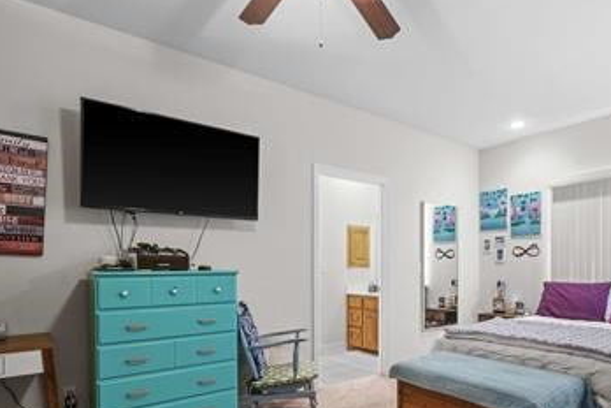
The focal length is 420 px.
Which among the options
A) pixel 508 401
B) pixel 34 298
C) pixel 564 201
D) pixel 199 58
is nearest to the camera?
pixel 508 401

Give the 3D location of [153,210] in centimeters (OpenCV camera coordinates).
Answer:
(-95, 8, 305)

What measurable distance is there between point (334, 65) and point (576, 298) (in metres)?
2.98

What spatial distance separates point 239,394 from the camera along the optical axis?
3.11 meters

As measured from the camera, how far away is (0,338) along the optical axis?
2.51m

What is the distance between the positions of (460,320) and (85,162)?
4.04m

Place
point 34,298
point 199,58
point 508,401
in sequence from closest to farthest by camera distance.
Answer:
point 508,401 → point 34,298 → point 199,58

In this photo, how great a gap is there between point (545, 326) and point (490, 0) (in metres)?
2.33

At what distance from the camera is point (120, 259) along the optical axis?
2882mm

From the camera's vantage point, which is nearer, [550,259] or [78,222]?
[78,222]

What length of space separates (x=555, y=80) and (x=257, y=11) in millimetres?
2504

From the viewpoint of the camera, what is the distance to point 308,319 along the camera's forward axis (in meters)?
3.68

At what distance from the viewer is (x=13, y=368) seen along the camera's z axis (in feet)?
7.51

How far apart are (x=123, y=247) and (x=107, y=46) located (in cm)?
131

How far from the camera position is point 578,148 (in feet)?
13.8

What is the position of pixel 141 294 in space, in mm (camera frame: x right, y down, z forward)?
(-926, 564, 2642)

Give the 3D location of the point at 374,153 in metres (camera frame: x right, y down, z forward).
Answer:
(0.77, -0.48, 4.42)

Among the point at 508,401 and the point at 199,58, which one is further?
the point at 199,58

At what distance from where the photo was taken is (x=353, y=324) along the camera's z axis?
571 cm

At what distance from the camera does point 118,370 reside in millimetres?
2504

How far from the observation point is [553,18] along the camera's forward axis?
2591 millimetres

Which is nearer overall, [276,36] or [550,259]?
[276,36]

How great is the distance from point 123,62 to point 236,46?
29.0 inches
